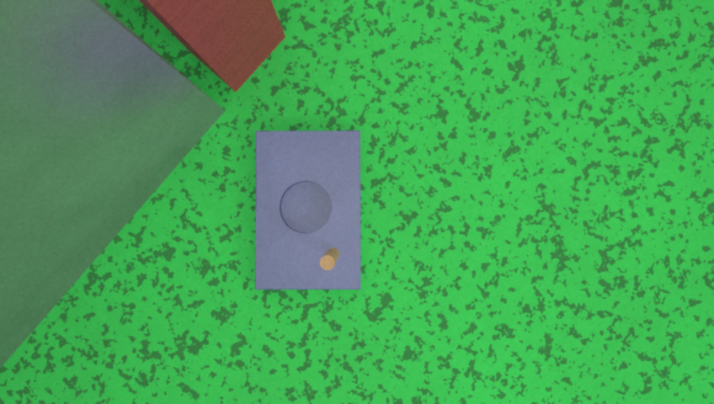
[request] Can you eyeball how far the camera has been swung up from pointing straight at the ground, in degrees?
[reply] 2°
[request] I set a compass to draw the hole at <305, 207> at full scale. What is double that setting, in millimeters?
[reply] 31 mm
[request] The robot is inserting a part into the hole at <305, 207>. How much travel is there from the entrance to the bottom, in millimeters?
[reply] 7 mm
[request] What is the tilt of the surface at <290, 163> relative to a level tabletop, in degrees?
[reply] 0°
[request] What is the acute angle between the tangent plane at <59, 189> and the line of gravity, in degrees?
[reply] 0°
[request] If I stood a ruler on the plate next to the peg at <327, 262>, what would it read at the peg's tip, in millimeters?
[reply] 64 mm
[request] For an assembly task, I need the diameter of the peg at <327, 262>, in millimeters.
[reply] 7 mm
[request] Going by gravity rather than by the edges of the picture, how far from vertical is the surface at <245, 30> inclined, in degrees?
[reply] 0°
